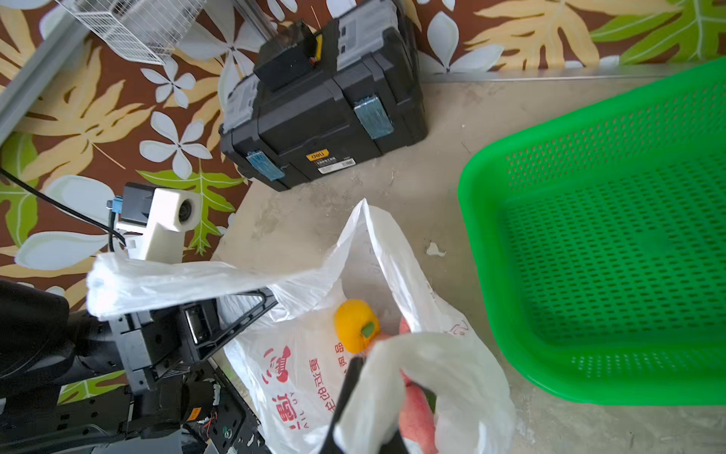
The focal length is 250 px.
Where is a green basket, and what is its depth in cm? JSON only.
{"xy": [593, 197], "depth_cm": 33.5}
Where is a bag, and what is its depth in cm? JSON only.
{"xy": [288, 356], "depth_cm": 24.4}
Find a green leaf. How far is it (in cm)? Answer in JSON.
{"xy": [200, 182], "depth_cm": 67.6}
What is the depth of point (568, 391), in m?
0.215
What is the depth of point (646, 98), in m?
0.269
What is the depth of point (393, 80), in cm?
38.3
